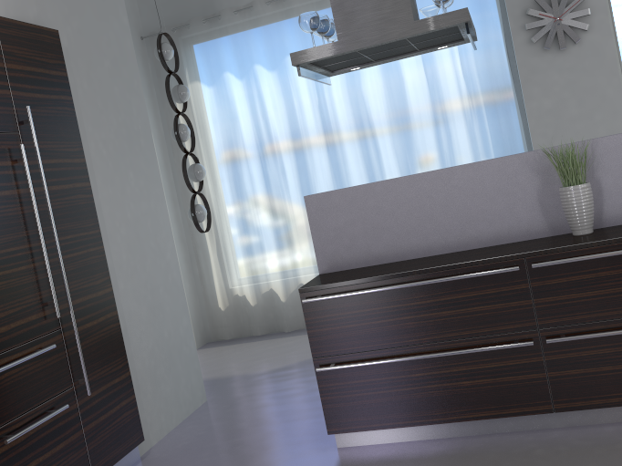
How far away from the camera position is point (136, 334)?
4.87 metres

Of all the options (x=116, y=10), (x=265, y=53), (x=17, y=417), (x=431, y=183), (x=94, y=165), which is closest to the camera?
(x=17, y=417)

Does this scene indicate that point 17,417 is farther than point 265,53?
No

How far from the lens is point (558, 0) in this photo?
22.3ft

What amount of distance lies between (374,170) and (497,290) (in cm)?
364

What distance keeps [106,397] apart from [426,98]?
4127 millimetres

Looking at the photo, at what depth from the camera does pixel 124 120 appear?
521 cm

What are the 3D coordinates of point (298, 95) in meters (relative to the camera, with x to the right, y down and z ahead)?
(-0.12, -1.28, 7.51)

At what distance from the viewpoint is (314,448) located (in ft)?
14.0

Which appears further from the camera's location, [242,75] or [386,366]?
[242,75]

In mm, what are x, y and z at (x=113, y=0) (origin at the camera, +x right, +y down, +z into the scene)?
(-1333, -1572, 5368)

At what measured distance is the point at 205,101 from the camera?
7.70 m

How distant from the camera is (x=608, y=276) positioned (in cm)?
375

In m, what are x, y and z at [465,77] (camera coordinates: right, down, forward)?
(1.33, -1.35, 7.09)

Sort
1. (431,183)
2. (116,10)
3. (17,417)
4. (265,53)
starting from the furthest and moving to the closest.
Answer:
(265,53)
(116,10)
(431,183)
(17,417)

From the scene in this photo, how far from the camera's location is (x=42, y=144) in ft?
13.5

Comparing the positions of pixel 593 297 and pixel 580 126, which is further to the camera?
pixel 580 126

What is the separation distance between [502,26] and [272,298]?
3.21 meters

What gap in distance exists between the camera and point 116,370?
14.6ft

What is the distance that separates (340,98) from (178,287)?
2.70m

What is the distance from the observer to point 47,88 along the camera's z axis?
426 cm

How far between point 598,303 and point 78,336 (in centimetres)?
254

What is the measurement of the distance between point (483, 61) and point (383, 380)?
3901 mm
